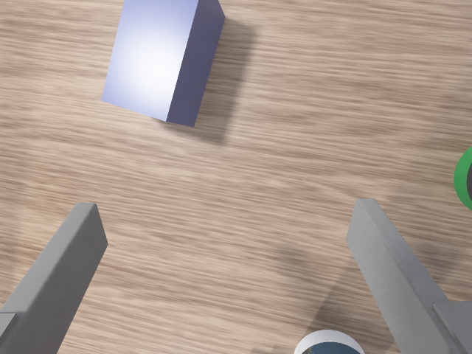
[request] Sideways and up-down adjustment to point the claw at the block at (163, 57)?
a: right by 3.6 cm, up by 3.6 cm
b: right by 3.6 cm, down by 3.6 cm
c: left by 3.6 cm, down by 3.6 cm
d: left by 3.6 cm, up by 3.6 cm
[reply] d
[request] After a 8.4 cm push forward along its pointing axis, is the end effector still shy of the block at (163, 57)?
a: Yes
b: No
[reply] a
